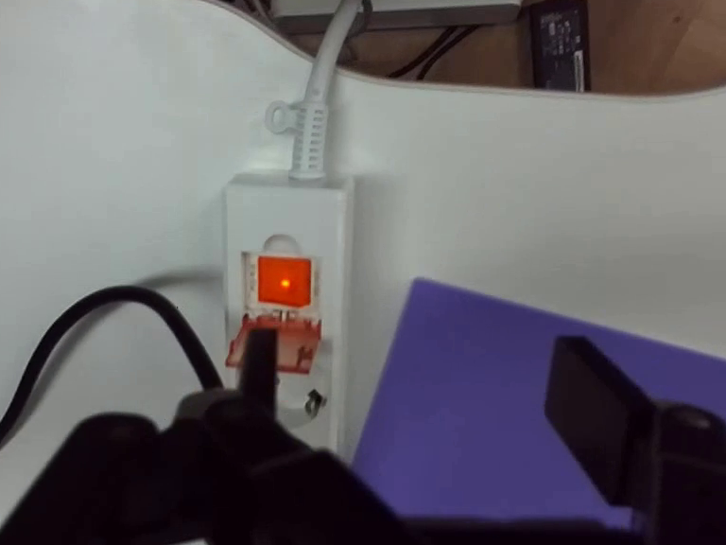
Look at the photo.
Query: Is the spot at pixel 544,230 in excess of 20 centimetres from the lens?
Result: Yes
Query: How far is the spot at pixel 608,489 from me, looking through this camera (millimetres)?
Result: About 142 millimetres
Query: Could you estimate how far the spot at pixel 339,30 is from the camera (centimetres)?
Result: About 29.0 centimetres
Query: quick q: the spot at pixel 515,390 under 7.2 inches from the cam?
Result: No
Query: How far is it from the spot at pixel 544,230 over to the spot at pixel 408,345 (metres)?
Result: About 0.077 metres
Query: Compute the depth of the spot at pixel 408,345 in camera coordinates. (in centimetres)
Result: About 31.7 centimetres
